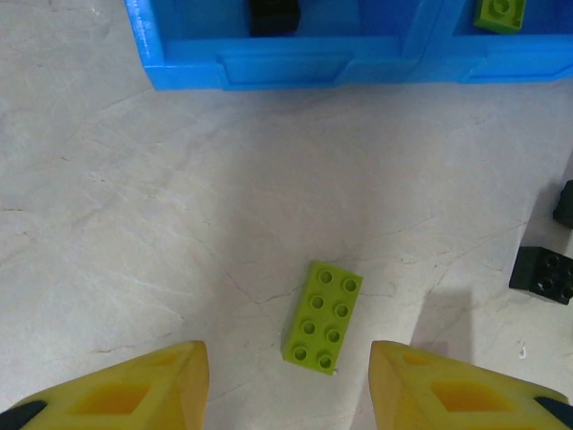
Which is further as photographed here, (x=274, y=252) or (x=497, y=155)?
(x=497, y=155)

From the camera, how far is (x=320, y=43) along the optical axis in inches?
8.03

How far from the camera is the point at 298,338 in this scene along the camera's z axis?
0.226 metres

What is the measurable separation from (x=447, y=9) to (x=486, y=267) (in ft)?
0.562

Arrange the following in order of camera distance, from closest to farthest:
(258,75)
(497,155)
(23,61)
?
(258,75) → (23,61) → (497,155)

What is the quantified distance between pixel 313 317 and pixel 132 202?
13.5cm

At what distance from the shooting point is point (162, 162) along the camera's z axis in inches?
9.59

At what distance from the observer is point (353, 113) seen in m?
0.262

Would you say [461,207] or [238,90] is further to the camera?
[461,207]

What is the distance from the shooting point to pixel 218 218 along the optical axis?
245 millimetres

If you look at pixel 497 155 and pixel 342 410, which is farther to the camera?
pixel 497 155

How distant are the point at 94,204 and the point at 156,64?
99mm

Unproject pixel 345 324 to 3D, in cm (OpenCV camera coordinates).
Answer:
(3.6, 6.7, 22.9)

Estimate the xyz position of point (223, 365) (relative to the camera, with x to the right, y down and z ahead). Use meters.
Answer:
(-0.040, 0.096, 0.237)

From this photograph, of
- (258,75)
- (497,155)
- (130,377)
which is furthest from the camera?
(497,155)

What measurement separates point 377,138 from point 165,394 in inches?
9.11

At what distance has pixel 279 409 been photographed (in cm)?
23.9

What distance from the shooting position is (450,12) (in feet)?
0.623

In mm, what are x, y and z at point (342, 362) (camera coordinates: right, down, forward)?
(37, 97, 247)

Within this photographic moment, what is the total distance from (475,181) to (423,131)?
5.2cm

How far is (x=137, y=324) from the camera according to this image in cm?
23.3

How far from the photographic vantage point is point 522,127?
27.7 centimetres

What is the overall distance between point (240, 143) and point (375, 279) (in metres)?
0.129
